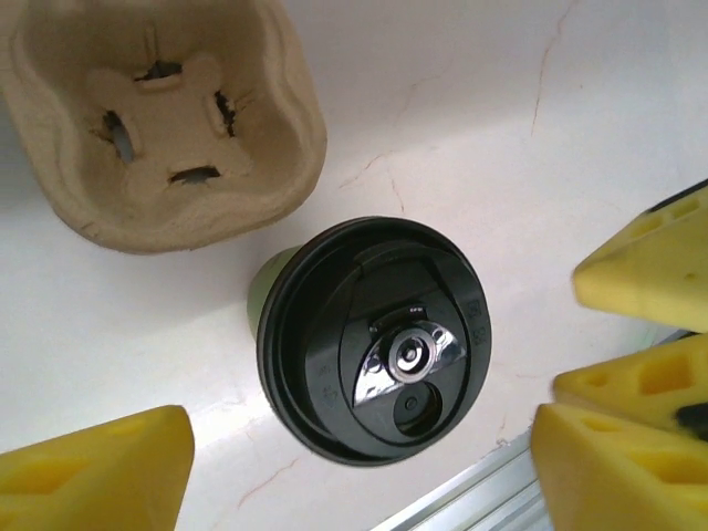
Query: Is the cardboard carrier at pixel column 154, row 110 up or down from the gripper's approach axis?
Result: Up
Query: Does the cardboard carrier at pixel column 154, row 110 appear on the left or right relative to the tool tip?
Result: Left
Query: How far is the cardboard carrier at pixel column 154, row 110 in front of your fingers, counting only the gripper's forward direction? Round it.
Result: About 0.13 metres
